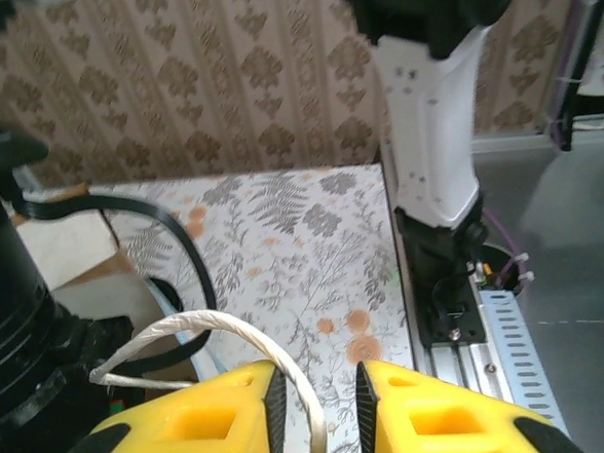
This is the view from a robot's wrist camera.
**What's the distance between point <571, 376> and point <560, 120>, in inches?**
roughly 17.4 inches

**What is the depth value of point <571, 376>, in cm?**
roughly 39.9 centimeters

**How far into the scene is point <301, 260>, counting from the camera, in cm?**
roughly 56.0 centimeters

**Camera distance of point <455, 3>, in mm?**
roughly 200 millimeters

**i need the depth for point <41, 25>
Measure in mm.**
roughly 620 millimeters

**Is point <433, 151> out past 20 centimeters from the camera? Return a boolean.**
true

